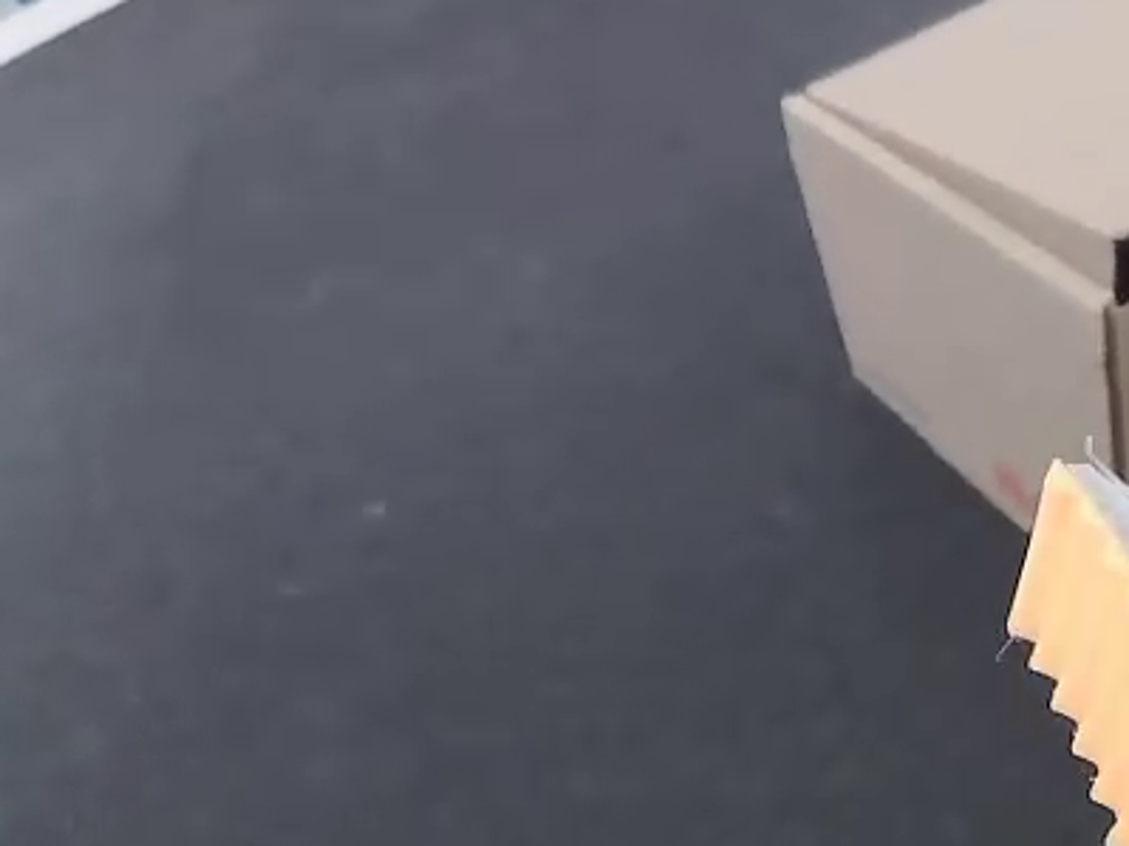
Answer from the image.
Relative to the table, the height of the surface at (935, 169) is 4 inches.
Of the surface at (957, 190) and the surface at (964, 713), the surface at (964, 713) is lower.
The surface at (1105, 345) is 3 inches above the table.
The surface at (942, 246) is 3 inches above the table.
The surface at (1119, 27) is 4 inches above the table.
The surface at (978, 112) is 4 inches above the table.
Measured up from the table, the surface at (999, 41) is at 4 inches.
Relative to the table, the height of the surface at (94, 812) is 0 inches.
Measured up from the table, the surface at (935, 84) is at 4 inches.
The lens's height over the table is 10 inches.
